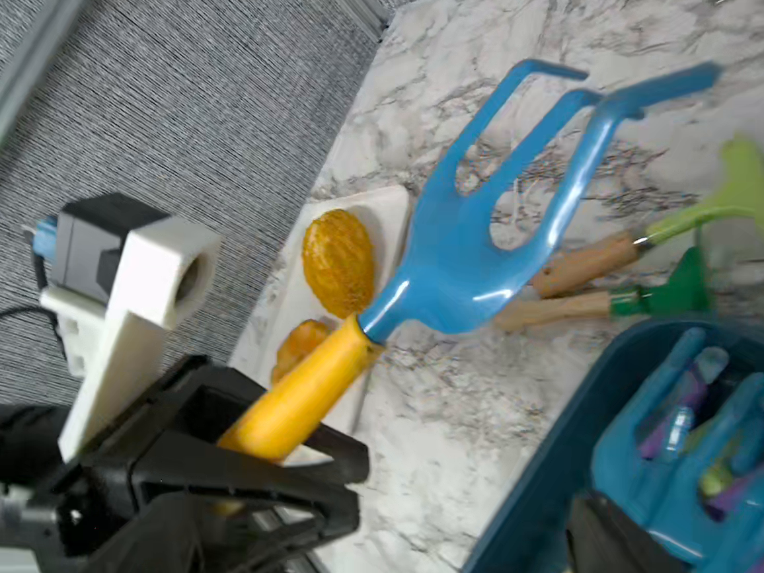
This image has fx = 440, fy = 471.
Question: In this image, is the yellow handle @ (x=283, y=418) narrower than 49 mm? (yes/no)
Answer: yes

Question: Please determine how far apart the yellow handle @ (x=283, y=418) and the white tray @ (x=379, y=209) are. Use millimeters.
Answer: 444 mm

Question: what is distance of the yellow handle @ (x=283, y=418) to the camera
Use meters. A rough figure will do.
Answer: 0.17 m

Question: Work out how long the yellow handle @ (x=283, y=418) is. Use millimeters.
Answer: 65 mm

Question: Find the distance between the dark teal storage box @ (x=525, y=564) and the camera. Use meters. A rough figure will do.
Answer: 0.28 m

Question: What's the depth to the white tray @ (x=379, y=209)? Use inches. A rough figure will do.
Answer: 23 in

